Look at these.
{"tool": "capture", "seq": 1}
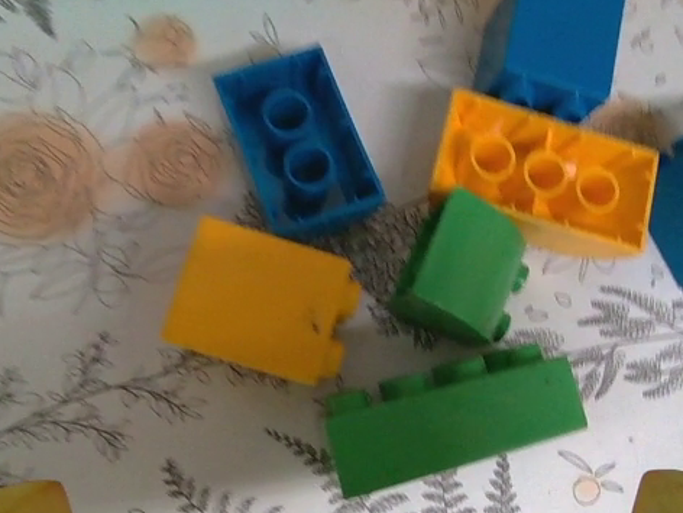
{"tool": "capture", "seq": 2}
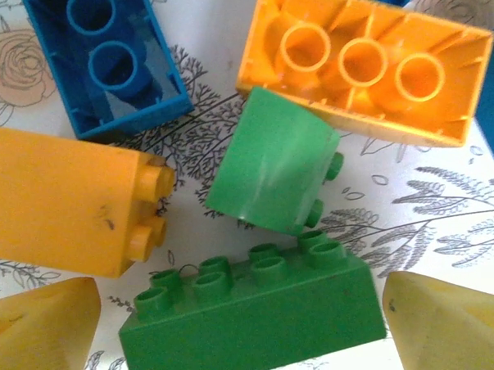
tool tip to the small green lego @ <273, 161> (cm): 4.1
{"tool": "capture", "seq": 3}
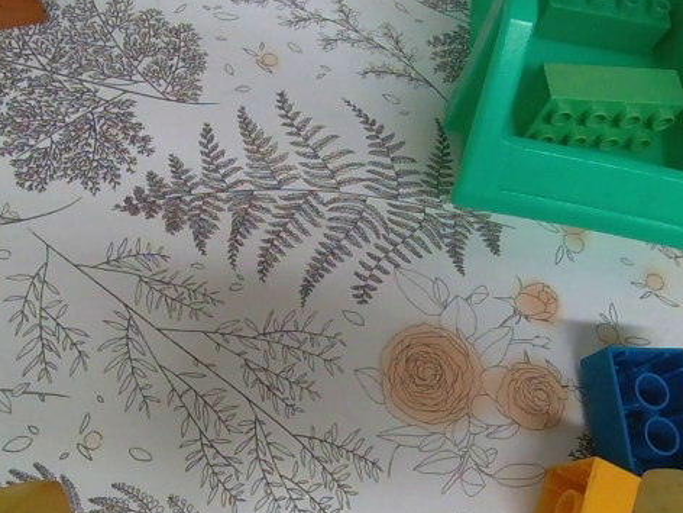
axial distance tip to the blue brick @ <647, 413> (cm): 9.2
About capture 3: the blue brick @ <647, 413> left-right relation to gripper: right
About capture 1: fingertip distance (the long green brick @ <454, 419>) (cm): 4.9
